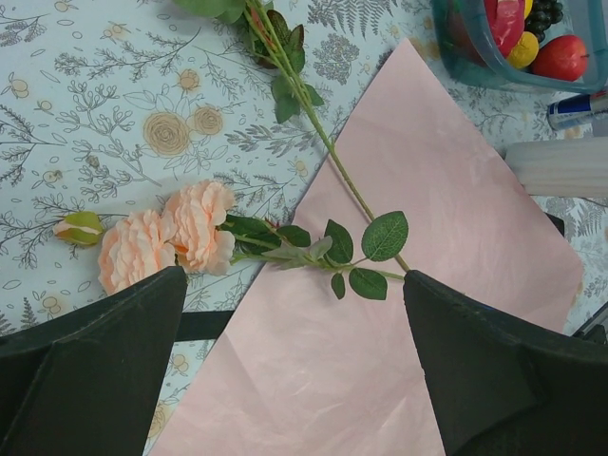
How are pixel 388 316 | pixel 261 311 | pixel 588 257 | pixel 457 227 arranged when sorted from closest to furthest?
pixel 261 311
pixel 388 316
pixel 457 227
pixel 588 257

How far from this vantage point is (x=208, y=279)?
33.5 centimetres

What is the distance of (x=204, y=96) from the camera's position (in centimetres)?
34.4

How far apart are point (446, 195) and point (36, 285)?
0.473 metres

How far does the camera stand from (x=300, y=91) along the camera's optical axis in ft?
1.219

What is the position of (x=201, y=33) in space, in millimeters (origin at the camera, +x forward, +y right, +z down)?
(347, -89, -185)

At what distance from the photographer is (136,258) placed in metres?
0.258

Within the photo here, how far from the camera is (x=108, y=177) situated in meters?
0.299

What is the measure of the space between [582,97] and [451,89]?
11.00 inches

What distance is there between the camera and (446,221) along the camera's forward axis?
50.5 centimetres

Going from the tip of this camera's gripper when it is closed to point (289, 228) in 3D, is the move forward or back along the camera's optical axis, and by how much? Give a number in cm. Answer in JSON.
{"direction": "forward", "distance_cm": 17.4}

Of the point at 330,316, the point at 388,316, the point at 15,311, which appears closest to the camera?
the point at 15,311

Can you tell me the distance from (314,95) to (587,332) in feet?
2.291

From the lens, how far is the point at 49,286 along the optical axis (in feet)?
0.898

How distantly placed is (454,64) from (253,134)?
34.2 centimetres

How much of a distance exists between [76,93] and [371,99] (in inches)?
12.31

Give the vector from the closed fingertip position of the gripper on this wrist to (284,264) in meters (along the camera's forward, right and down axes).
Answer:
(0.211, -0.010, 0.014)

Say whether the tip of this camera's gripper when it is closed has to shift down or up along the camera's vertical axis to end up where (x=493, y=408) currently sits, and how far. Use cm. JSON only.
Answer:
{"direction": "down", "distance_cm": 2.1}

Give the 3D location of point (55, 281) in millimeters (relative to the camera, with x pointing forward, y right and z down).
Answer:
(276, -180, 37)

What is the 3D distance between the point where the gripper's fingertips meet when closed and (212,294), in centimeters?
20.5

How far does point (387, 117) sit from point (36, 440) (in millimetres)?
459

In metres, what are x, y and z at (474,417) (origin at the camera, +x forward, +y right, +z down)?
(0.091, 0.044, 0.046)

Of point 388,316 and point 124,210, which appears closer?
point 124,210

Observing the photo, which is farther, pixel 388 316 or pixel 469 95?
pixel 469 95

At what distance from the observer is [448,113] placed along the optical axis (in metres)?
0.526

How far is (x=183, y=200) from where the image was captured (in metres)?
0.282

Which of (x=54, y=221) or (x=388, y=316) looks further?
(x=388, y=316)
